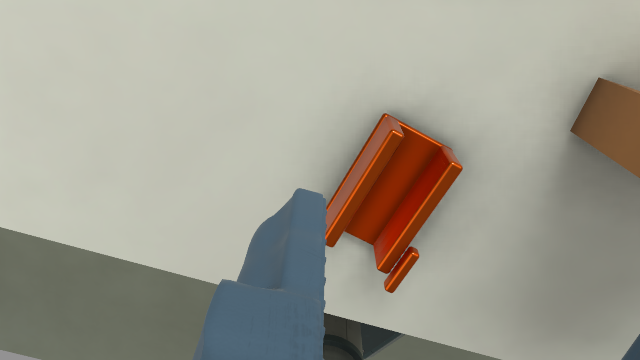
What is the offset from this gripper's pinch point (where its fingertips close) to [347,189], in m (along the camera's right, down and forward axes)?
(0.016, -0.014, 0.107)

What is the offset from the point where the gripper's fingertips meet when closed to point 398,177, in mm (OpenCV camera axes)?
(45, -20, 119)

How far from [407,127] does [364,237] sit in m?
0.069

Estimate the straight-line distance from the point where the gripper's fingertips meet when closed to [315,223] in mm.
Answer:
26

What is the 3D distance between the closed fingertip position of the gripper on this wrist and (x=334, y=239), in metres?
0.108

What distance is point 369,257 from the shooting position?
0.296 m

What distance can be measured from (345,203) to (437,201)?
0.152ft

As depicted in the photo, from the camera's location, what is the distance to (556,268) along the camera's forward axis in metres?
0.296

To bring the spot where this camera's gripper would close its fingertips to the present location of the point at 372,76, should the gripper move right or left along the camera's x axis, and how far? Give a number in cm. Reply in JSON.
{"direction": "right", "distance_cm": 2.9}

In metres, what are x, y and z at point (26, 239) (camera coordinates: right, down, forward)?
(-0.818, 0.166, 1.367)

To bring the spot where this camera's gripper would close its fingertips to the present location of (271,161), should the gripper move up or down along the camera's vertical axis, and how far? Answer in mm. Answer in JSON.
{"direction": "up", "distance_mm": 29}

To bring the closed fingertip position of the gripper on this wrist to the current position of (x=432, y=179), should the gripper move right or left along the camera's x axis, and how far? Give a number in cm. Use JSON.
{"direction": "right", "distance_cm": 5.9}

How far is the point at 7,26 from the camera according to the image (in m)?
0.246

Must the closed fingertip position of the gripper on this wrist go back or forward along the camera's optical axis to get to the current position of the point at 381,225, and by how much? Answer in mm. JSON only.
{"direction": "forward", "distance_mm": 131}

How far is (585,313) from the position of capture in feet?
1.013

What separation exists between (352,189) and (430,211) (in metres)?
0.041

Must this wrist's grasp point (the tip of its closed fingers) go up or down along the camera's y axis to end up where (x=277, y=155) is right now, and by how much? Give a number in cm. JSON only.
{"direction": "up", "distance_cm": 3.2}

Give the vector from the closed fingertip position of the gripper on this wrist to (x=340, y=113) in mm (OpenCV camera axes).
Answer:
(13, -54, 111)

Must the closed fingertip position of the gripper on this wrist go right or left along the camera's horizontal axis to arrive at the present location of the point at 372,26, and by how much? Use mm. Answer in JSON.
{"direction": "right", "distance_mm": 28}

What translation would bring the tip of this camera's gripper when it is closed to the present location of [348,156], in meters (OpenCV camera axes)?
(0.018, -0.032, 0.120)
